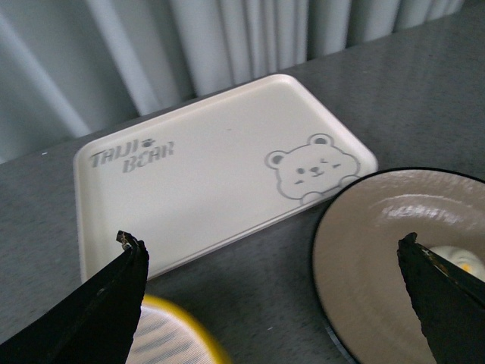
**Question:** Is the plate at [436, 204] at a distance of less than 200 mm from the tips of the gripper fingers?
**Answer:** No.

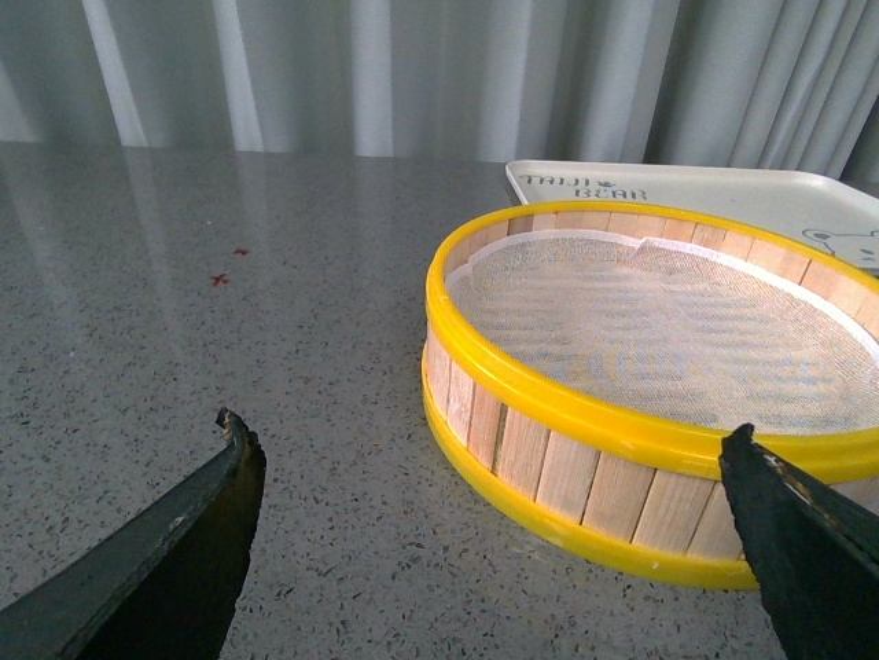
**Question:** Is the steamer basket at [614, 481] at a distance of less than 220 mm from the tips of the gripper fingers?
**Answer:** Yes.

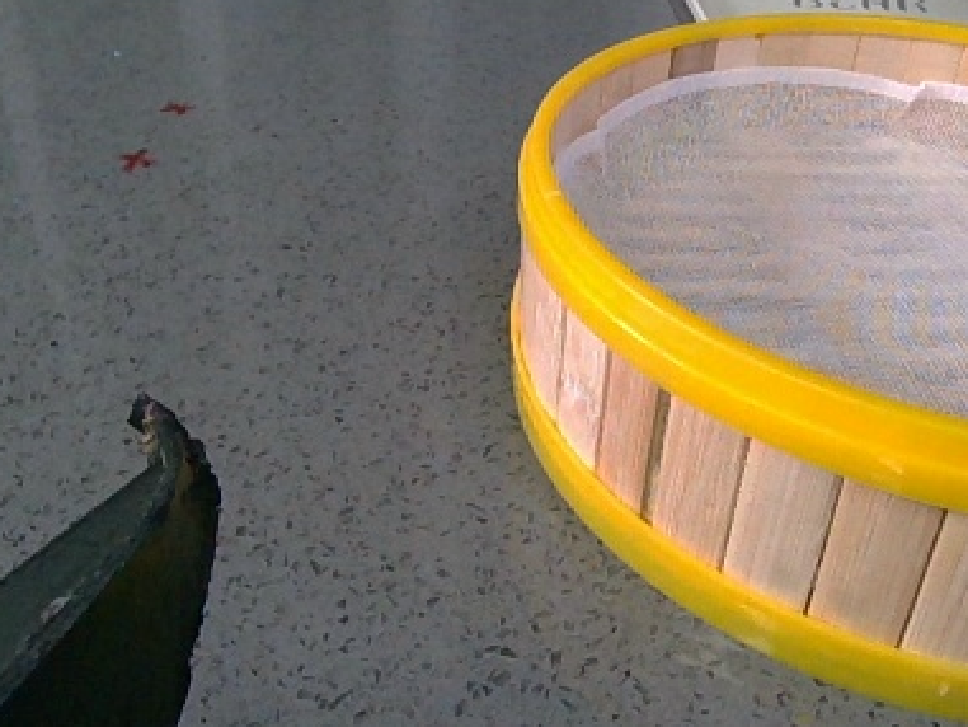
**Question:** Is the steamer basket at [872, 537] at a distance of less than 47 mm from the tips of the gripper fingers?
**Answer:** No.

